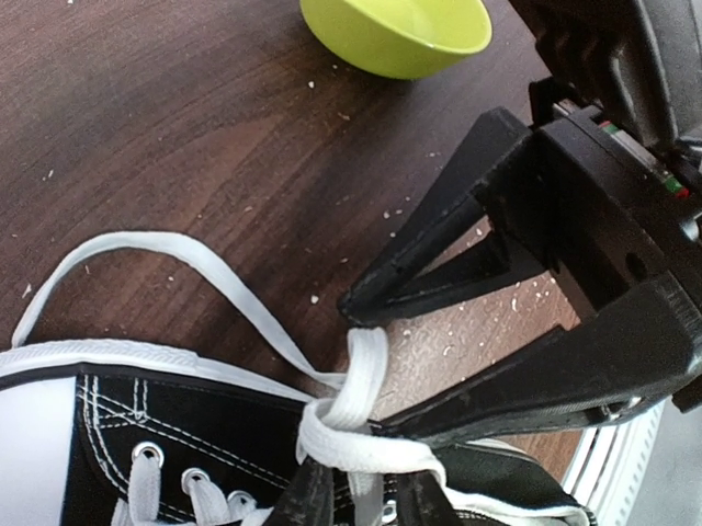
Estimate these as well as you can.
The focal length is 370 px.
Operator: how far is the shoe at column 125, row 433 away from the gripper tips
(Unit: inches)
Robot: around 3 inches
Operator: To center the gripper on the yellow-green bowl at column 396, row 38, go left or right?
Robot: right
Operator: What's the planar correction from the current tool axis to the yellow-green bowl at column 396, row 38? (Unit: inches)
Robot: 1 inch to the right / 5 inches up
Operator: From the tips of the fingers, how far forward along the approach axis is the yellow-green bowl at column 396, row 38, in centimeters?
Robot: around 10 centimeters
